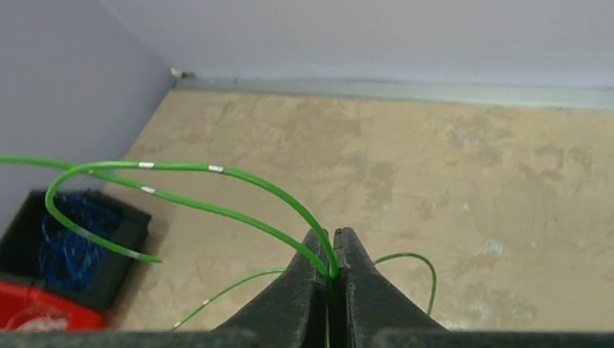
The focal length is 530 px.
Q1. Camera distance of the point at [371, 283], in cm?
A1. 10.0 cm.

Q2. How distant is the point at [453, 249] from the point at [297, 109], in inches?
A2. 11.1 in.

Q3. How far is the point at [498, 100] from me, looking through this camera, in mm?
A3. 494 mm.

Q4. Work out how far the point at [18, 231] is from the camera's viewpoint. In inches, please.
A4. 26.3 in.

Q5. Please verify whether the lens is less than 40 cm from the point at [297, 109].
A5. No.

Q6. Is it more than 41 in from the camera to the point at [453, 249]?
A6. No.

